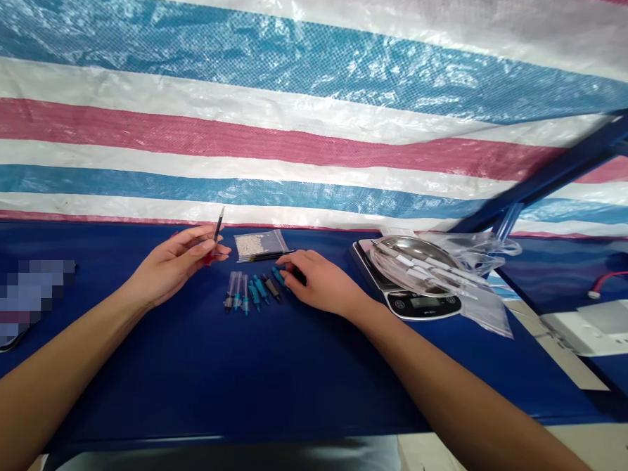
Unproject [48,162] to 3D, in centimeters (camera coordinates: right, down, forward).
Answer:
(-45.6, -16.6, 29.1)

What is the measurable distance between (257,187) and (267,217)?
0.314 feet

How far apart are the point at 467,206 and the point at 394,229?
0.464 feet

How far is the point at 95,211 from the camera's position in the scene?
1.220 feet

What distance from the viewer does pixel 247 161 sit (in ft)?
1.175

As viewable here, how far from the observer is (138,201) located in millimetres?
386

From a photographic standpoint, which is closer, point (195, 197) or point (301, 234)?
point (195, 197)

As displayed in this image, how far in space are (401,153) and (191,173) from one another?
1.184 feet

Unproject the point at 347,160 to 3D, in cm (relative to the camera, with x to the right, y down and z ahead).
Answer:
(5.2, -16.3, 37.1)

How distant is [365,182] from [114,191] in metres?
0.491

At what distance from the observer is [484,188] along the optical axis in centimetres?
46.0

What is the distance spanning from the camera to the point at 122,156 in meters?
0.306

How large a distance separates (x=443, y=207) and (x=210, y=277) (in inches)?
19.01

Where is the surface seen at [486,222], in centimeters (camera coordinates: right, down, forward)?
(35.0, -3.7, 54.0)

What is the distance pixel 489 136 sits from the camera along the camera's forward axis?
0.384m

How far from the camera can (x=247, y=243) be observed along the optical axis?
0.428 m

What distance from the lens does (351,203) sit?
480 mm

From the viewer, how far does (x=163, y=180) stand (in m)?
0.363

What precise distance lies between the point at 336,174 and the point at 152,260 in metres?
0.356

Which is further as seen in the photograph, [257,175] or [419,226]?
[419,226]

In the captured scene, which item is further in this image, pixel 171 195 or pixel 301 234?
pixel 301 234
